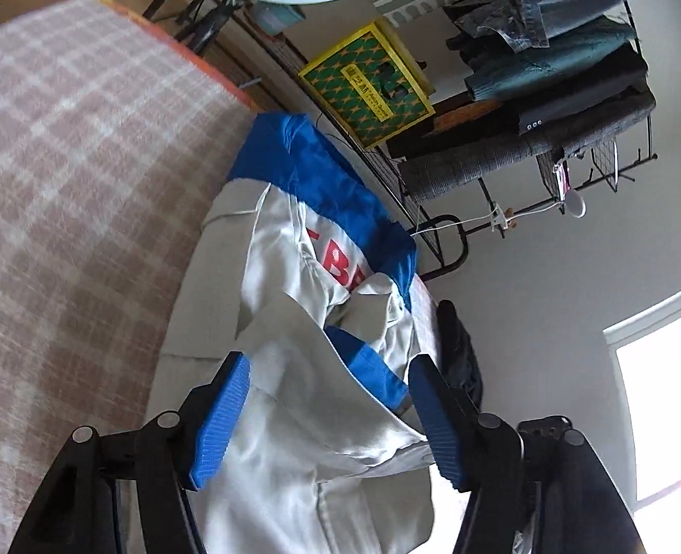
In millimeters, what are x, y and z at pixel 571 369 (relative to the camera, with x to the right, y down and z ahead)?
(977, 387, 1018)

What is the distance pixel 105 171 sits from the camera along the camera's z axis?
17.7 centimetres

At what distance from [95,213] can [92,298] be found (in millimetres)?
62

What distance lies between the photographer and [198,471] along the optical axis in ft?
0.200

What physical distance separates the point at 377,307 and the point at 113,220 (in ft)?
0.802

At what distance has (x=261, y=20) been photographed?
617 mm

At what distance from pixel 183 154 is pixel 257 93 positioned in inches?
33.68

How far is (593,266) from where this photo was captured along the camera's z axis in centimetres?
114.9

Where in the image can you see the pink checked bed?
(48, 202)

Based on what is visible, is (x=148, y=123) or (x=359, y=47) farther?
(x=359, y=47)

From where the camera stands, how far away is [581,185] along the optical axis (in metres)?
1.065

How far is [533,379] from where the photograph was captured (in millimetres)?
1112

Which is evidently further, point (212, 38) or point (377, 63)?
point (377, 63)

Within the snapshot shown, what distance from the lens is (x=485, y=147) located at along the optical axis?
771 mm

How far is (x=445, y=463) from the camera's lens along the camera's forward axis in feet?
0.240

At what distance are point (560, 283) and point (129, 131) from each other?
1.616 meters

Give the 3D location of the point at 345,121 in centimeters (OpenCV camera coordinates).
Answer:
(1.8, -46.2, 85.3)

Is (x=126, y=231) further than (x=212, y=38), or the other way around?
(x=212, y=38)
